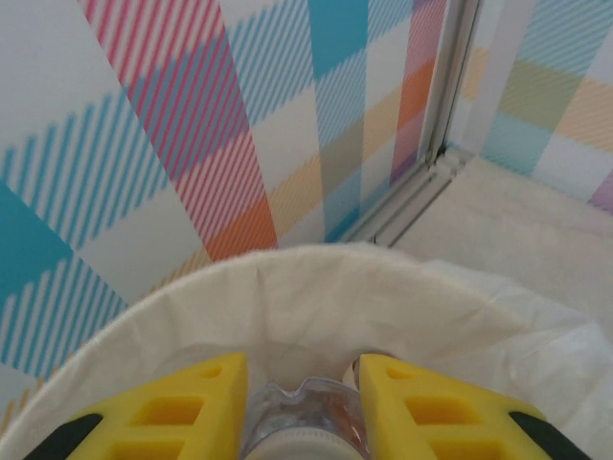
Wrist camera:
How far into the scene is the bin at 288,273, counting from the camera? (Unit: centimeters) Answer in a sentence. The bin at 288,273 is at a depth of 20.5 cm.
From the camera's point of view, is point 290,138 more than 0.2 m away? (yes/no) yes
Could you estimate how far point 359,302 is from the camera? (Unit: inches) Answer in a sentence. The estimated depth of point 359,302 from the camera is 8.5 in.
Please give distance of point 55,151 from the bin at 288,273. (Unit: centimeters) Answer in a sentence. The direct distance between point 55,151 and the bin at 288,273 works out to 16.0 cm.
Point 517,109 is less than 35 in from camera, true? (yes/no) yes
